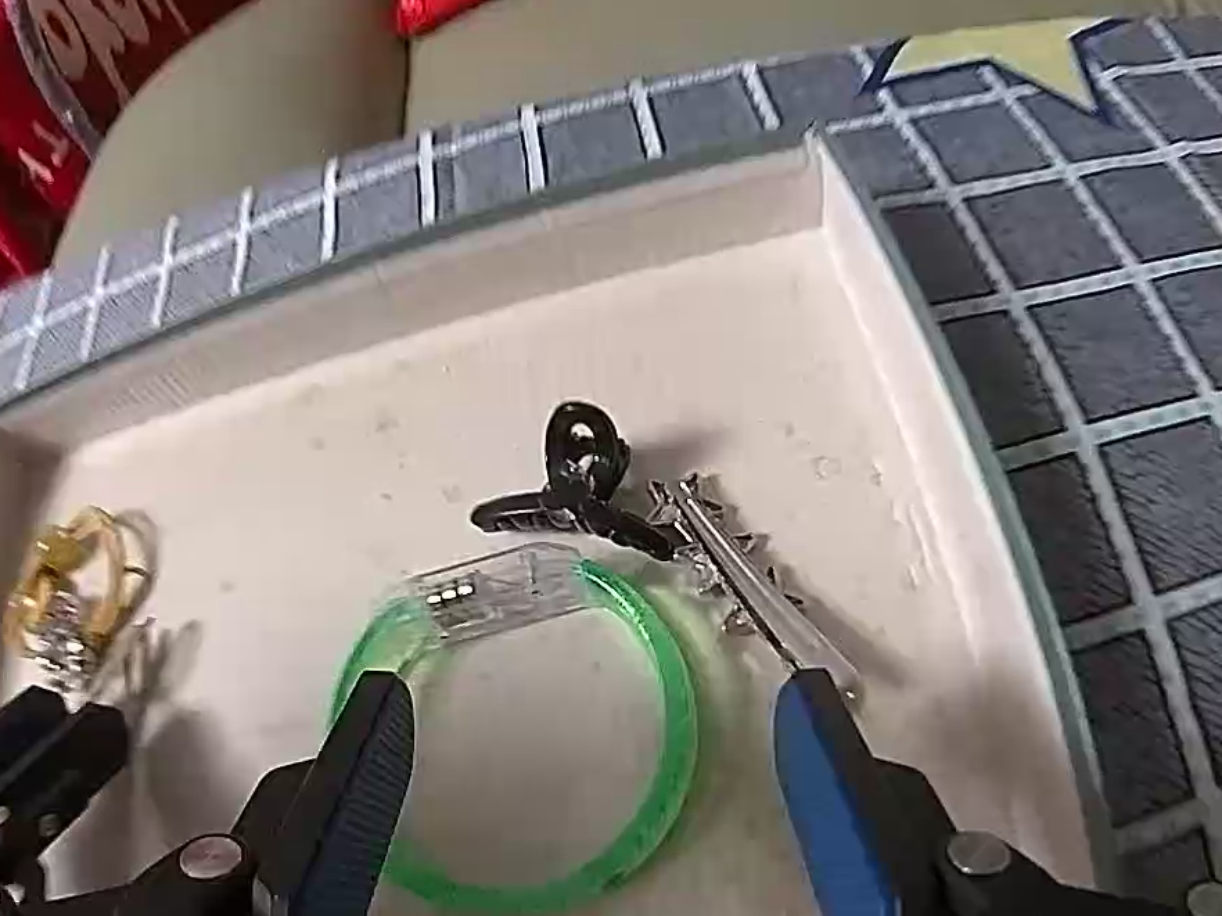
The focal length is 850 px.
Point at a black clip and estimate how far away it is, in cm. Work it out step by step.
Location: (585, 453)
Edges: (572, 531), (593, 404)
Size in the image = √((593 - 572)² + (531 - 404)²) = 129 px
Physical size ≈ 2.7 cm
Depth = focal length × physical size / size in the image = 850 × 2.7 / 129 = 17.8 cm
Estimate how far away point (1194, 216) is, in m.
0.191
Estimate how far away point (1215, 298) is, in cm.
17.7
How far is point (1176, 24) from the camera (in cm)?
23.0
